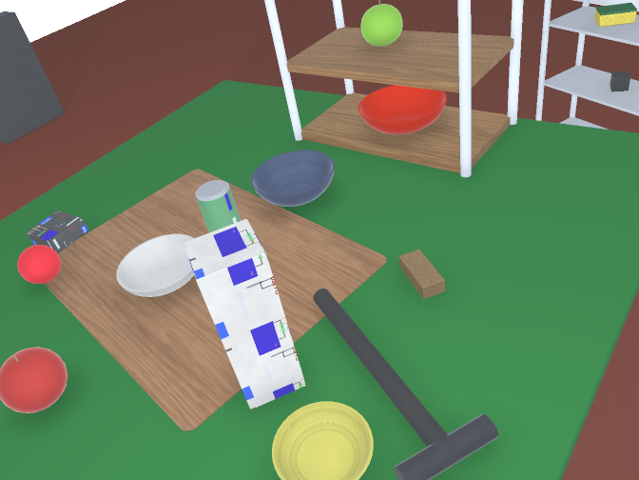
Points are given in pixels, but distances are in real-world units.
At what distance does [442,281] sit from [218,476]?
1.228 ft

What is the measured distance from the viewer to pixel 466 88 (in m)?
0.863

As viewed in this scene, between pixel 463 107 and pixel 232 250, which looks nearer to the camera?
pixel 232 250

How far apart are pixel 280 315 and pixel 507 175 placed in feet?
1.769

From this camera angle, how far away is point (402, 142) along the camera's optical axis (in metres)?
1.064

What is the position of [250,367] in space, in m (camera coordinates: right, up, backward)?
(-0.078, -0.144, -0.621)

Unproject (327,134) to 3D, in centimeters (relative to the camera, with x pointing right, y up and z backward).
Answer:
(1.6, 21.8, -114.1)

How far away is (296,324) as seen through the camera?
759mm

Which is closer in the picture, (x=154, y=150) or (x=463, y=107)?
(x=463, y=107)

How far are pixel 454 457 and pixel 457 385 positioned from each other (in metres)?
0.105

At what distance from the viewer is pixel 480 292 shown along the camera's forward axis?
749 mm

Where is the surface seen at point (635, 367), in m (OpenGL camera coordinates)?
(0.751, -0.302, -1.333)

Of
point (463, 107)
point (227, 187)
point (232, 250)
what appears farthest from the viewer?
point (463, 107)

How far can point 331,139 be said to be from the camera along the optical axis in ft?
3.693

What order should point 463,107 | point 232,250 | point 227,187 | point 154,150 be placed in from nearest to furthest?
point 232,250, point 227,187, point 463,107, point 154,150

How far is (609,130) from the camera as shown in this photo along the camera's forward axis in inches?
39.36

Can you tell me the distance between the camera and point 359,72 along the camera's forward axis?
0.980m

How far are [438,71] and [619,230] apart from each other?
0.372 m

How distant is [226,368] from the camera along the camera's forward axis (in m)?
0.718

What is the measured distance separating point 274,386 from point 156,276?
1.103ft

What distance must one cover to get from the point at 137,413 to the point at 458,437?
1.286 feet

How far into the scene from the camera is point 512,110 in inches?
41.54

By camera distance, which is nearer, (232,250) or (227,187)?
(232,250)
